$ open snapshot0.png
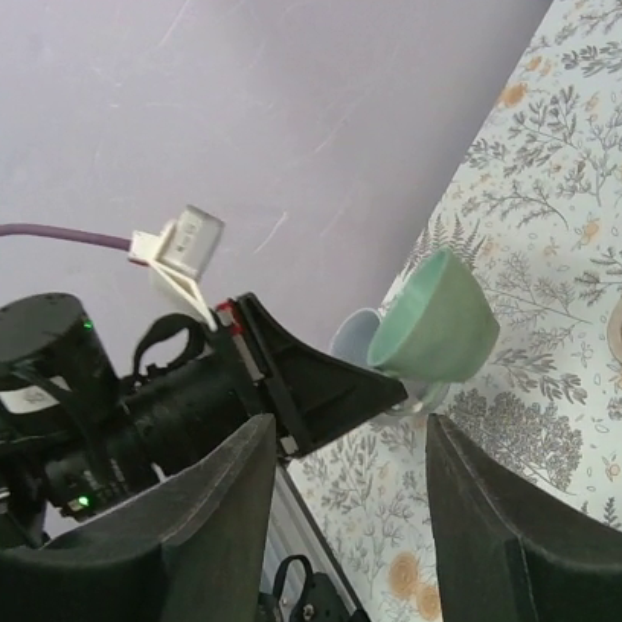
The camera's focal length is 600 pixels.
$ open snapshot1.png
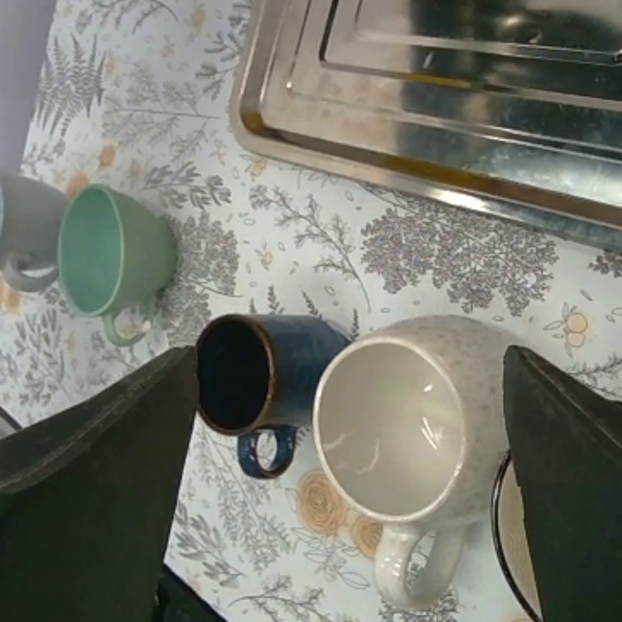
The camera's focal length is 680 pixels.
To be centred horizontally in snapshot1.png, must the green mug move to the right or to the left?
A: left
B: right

B

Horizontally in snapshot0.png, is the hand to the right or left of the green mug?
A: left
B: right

A

